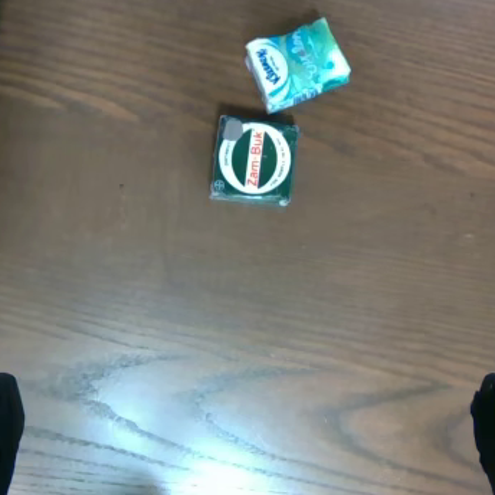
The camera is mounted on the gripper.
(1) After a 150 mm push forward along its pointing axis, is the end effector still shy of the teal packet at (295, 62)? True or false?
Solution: True
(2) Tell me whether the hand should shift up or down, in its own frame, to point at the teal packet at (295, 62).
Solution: Up
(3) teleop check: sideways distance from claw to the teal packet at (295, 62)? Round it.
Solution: Right: 4 cm
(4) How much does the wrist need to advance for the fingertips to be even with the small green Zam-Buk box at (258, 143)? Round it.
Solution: 29 cm
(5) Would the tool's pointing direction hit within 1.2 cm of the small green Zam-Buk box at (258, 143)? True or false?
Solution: False
